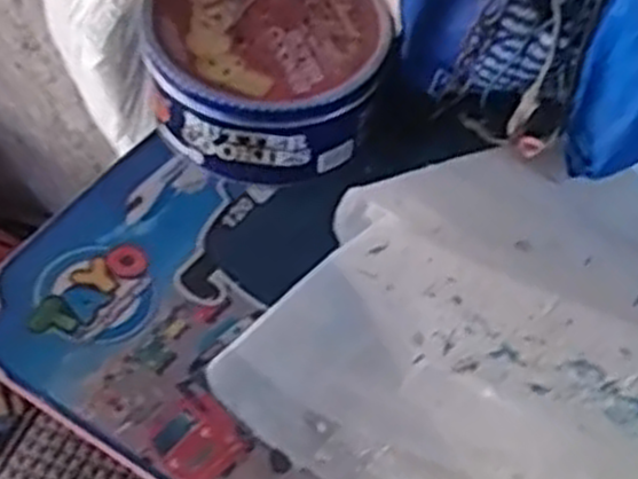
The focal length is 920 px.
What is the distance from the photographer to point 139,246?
71.6 cm

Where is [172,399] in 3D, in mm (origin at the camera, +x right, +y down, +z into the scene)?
(-101, 112, 638)

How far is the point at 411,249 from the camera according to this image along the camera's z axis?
55.9 cm

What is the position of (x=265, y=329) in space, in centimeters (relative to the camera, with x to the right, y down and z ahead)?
(-2.9, 5.0, 49.9)

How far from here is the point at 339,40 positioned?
0.747m

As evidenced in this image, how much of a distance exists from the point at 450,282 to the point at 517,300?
0.041 m

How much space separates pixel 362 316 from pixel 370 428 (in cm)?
6.9

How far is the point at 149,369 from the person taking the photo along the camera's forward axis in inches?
25.56

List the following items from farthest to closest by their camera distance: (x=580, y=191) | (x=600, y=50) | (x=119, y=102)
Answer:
1. (x=119, y=102)
2. (x=580, y=191)
3. (x=600, y=50)

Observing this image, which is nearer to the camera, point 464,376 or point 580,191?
point 464,376

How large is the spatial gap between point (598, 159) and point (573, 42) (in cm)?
8.4

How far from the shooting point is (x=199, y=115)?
2.334 feet

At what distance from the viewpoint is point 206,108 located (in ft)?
2.320

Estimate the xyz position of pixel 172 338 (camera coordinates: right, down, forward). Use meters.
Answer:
(-0.104, 0.072, 0.666)

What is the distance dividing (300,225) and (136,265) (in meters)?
0.128

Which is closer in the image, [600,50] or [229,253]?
[600,50]

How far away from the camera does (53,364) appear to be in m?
0.648

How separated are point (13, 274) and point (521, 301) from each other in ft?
1.241

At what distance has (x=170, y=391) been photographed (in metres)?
0.642

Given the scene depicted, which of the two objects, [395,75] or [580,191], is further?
[395,75]

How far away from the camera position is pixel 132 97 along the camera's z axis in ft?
3.006

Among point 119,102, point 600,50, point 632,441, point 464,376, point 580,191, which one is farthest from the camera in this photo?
point 119,102

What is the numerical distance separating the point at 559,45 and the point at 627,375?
0.870 feet
